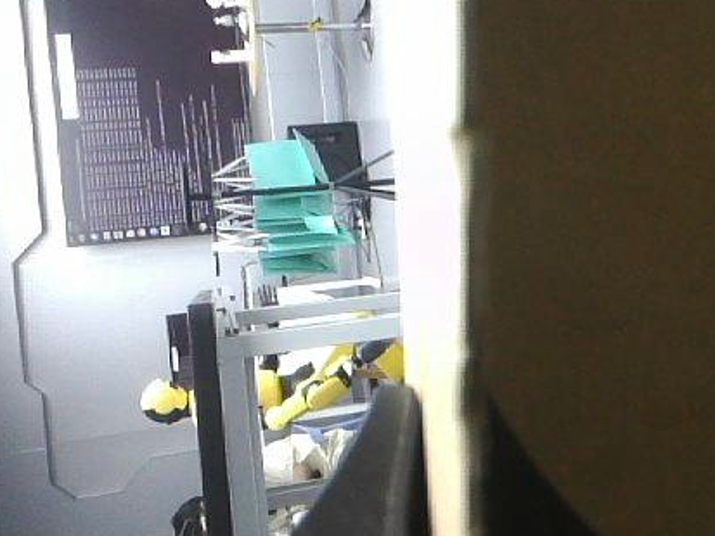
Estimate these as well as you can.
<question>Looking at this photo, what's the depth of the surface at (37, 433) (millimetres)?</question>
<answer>5524 mm</answer>
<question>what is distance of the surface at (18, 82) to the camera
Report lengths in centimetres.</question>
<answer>543.7 cm</answer>
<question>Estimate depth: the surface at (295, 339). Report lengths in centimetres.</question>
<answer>160.7 cm</answer>
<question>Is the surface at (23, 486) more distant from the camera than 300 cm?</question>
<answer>yes</answer>
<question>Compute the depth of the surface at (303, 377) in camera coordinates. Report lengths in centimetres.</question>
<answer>343.7 cm</answer>
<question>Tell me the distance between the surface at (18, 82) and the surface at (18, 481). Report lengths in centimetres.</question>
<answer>244.9 cm</answer>
